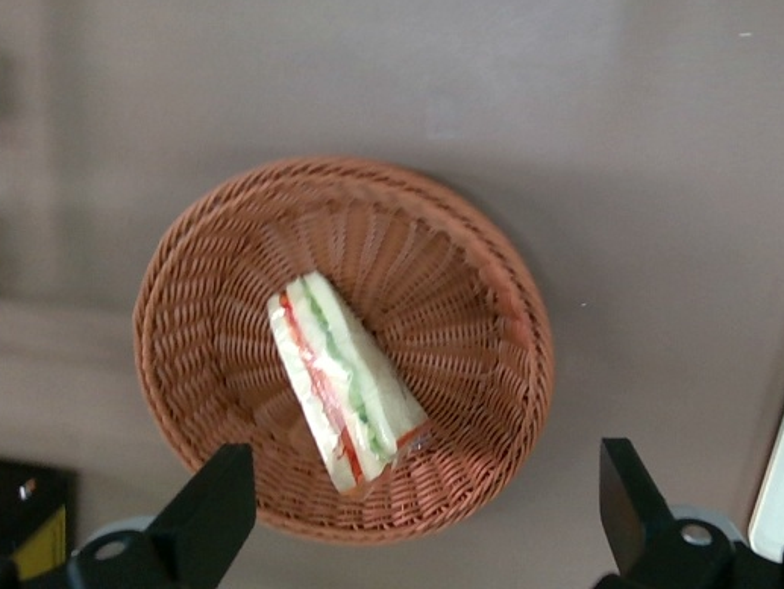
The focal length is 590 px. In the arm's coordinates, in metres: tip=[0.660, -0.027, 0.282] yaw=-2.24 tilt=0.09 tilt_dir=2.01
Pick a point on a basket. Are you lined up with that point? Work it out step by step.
Basket: at (437, 284)
Spot straight below the gripper: (460, 226)
Gap right in the image ~ -0.020 m
Gap up in the image ~ -0.055 m
Image right, in the arm's axes = (cos(yaw), sin(yaw)) = (cos(-2.24), sin(-2.24)) = (-0.620, -0.784)
Image up, in the arm's axes = (-sin(yaw), cos(yaw)) = (0.784, -0.620)
Move = gap right * image right + gap up * image up = -0.020 * (-0.620, -0.784) + (-0.055) * (0.784, -0.620) = (-0.031, 0.050) m
Target = tip + move = (0.660, -0.027) + (-0.031, 0.050) = (0.629, 0.023) m
Distance to move = sqrt((-0.031)**2 + 0.050**2) = 0.059 m
Lined up (within 0.02 m)? 0.059 >= 0.02, so no
